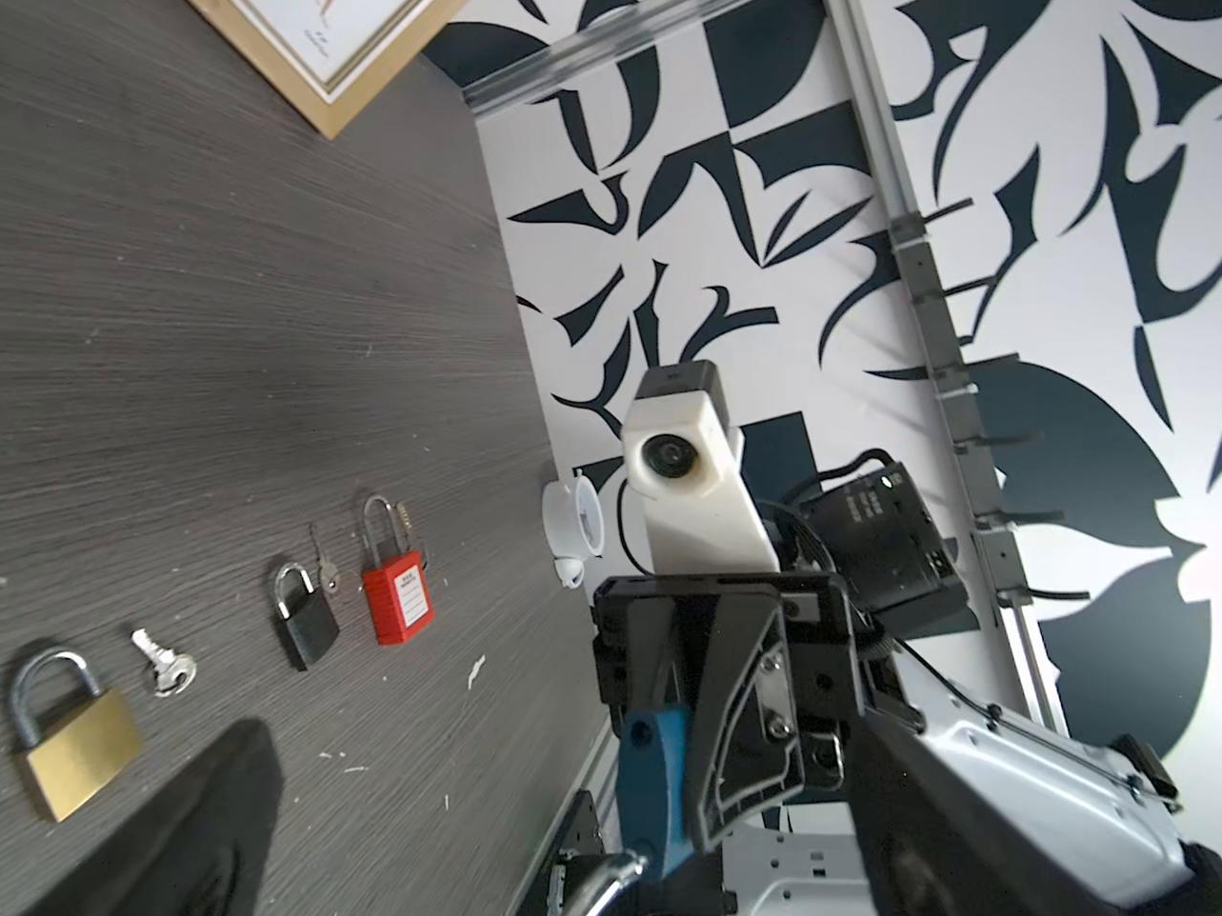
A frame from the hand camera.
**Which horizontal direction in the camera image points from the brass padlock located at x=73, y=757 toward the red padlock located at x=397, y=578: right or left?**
Right

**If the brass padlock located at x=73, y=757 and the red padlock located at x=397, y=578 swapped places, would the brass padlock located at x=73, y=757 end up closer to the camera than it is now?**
No

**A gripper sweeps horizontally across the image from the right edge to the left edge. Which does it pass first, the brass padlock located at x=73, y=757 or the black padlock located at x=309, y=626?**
The black padlock

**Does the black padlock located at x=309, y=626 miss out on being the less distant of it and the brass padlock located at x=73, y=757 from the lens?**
Yes

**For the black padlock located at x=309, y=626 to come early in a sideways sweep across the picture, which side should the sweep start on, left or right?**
Left

